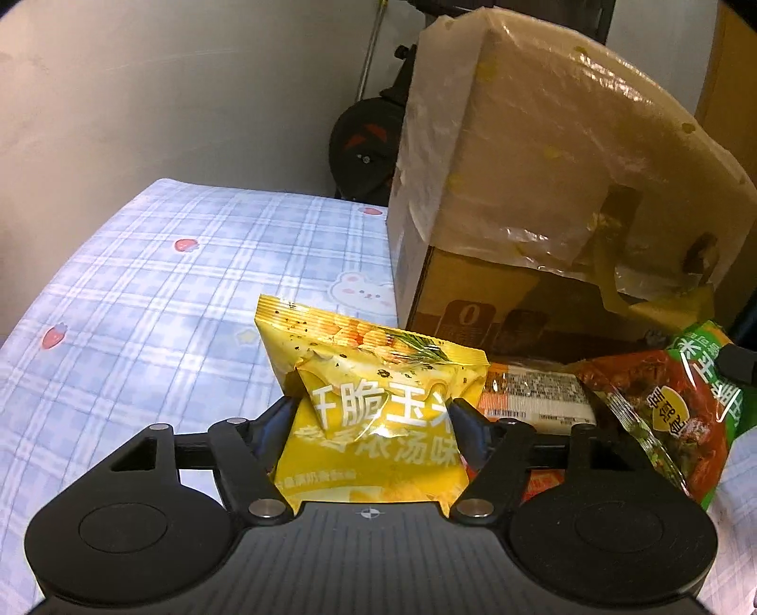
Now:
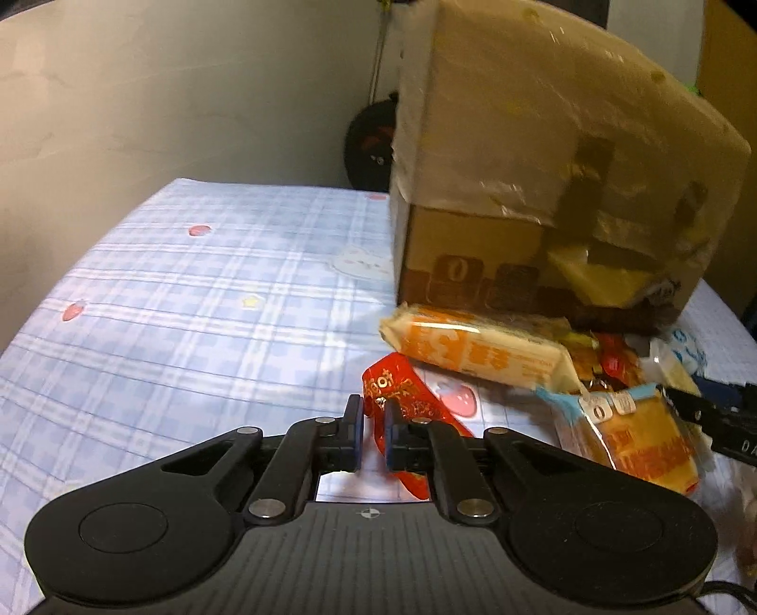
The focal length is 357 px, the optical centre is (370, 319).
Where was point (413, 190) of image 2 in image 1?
[433, 231]
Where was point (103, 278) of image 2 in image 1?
[83, 299]
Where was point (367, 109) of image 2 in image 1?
[355, 106]
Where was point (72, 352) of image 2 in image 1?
[56, 389]
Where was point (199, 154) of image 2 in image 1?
[183, 149]
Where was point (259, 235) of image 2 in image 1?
[251, 254]
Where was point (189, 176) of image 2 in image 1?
[172, 175]
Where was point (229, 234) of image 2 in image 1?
[218, 252]
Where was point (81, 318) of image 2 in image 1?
[63, 347]
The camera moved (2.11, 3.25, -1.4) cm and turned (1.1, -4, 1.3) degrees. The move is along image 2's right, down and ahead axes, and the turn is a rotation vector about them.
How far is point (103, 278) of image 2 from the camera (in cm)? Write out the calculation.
Same point in image 1: (83, 299)
Lens distortion: too large to triangulate
Depth by eye ~ 27.3 cm
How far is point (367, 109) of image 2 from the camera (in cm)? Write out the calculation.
Same point in image 1: (355, 106)
Lens distortion: too large to triangulate
Depth by eye ~ 116.6 cm
